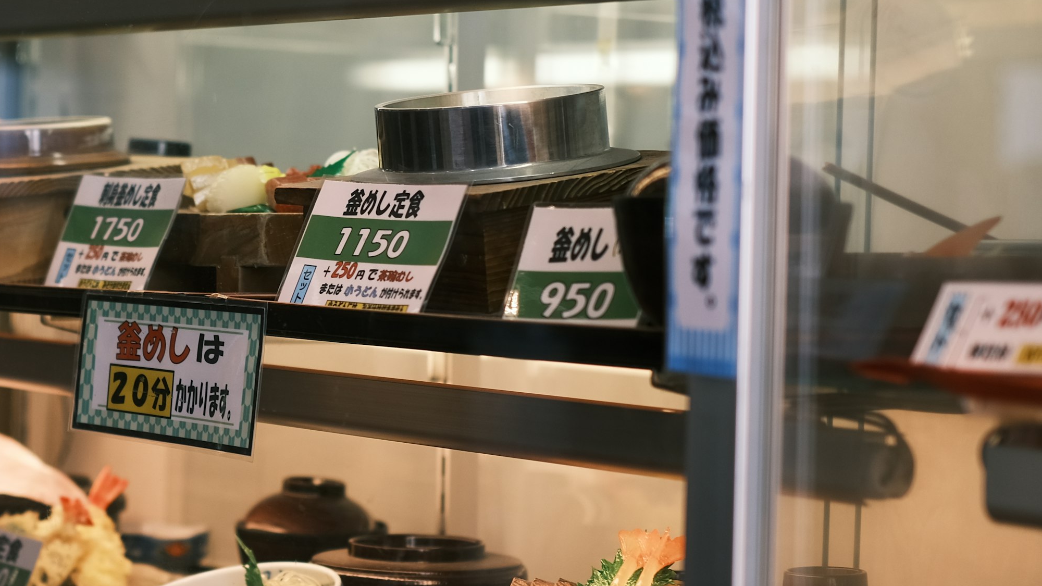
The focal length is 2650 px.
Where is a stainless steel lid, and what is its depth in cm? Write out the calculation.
Location: (495, 135)
Opposite edges: (379, 141), (633, 151)
Span in the image = sqrt((633 - 379)^2 + (151 - 141)^2) = 254 px
Actual span ≈ 13.9 cm
Distance = focal length * actual span / span in the image = 2650 * 13.9 / 254 = 145.0 cm
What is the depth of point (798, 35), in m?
1.24
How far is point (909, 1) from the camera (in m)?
1.28
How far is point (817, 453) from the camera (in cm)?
125.0
